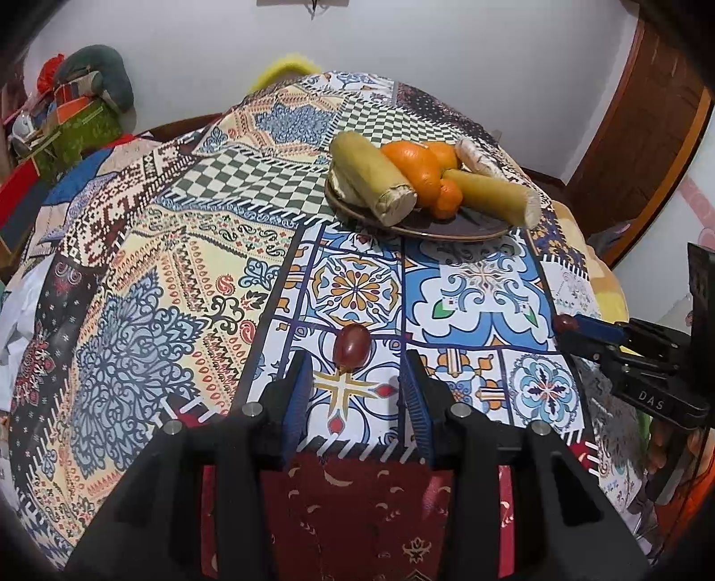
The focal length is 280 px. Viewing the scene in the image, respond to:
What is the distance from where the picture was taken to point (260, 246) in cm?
19.3

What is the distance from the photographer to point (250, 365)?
138 millimetres

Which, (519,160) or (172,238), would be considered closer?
(172,238)

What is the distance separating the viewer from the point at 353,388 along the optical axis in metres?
0.140

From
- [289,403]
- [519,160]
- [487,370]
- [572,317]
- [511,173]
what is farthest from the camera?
[519,160]

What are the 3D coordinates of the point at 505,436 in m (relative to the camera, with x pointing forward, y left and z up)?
(0.062, -0.042, -0.042)

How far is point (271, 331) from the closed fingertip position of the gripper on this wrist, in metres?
0.056

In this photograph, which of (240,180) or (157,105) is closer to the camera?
(240,180)

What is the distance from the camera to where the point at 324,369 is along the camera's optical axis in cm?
14.6

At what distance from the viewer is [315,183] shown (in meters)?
0.263

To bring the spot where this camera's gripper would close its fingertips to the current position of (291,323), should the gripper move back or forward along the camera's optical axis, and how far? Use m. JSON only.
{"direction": "forward", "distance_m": 0.029}

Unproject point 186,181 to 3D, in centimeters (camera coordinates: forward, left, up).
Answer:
(21.5, 16.8, 10.5)

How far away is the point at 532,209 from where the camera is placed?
7.27 inches

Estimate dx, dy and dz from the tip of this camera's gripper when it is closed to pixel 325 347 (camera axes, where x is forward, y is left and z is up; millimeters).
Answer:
(24, 19, 1)

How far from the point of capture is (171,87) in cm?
84.8

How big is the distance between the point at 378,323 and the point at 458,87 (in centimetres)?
157.0

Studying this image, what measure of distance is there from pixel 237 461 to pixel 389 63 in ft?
4.939

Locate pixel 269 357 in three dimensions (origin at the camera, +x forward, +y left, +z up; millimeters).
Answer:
(144, 49, -38)

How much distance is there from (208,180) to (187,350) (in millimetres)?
181

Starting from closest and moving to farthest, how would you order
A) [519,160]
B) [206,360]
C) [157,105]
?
[206,360]
[157,105]
[519,160]

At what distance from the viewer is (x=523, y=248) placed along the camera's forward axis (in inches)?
9.17

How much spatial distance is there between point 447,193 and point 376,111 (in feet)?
1.007

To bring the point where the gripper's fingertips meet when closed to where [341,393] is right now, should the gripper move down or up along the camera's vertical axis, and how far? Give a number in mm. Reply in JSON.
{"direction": "down", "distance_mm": 20}

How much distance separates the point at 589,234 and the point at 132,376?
7.641ft

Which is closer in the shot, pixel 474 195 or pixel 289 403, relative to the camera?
pixel 289 403

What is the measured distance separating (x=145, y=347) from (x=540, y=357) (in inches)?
10.13

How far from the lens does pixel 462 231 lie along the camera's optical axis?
0.228 metres
